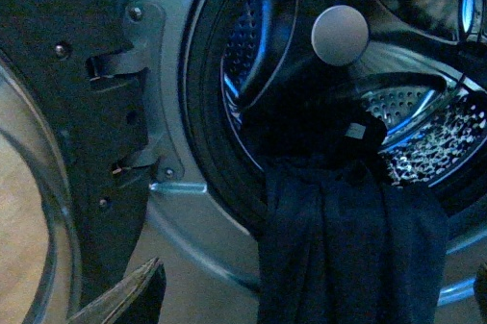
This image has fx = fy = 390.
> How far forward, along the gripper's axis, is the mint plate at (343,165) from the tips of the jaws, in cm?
not in view
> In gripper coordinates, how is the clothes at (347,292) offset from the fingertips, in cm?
right: 6.0 centimetres, down: 21.3 centimetres, forward: 21.7 centimetres
